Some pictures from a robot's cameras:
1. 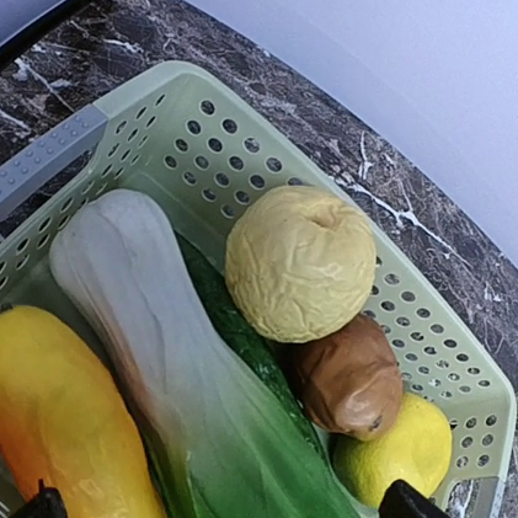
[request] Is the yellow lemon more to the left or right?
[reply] Right.
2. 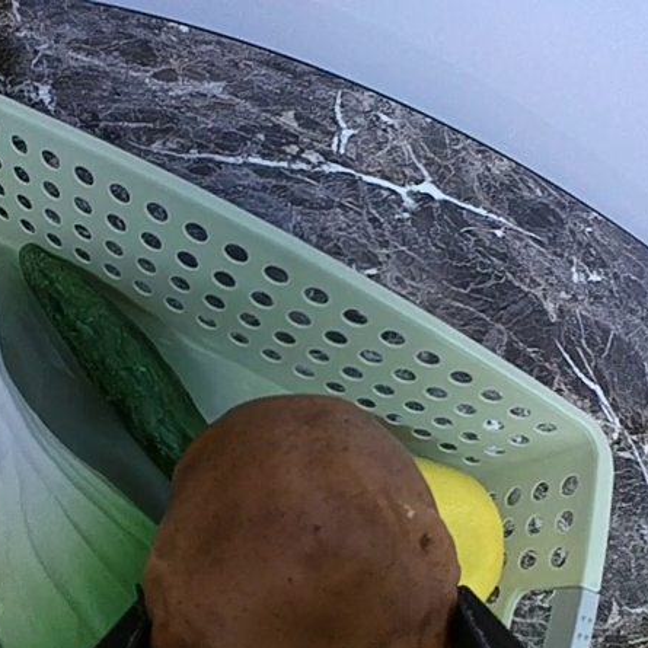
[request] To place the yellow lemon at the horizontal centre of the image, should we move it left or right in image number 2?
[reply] Left.
